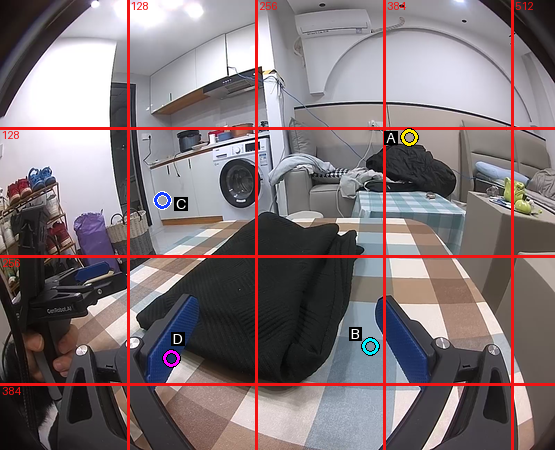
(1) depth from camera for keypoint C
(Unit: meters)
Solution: Roughly 2.70 meters
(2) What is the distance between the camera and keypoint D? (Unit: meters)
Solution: Roughly 0.07 meters
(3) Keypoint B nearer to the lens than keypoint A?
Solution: Yes
